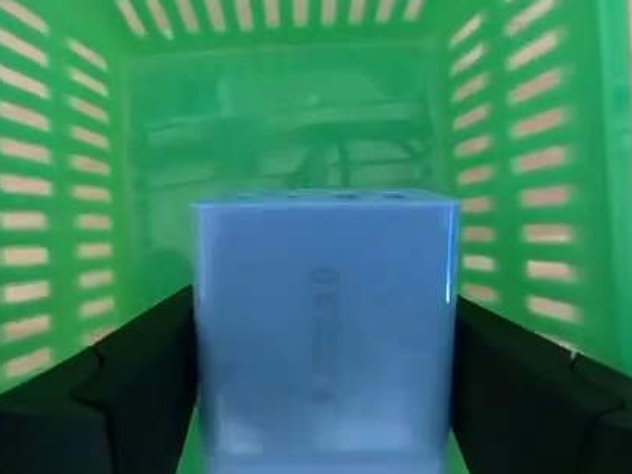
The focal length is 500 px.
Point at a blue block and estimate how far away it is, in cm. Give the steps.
Position in the image: (326, 278)
Edge pixels: (200, 342), (451, 342)
Apparent size = 451 − 200 = 251 px
True size ≈ 4.2 cm
Depth = focal length × true size ÷ apparent size = 500 × 4.2 ÷ 251 = 8.4 cm
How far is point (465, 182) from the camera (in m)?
0.132
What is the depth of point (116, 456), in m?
0.062
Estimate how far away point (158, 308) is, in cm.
9.3
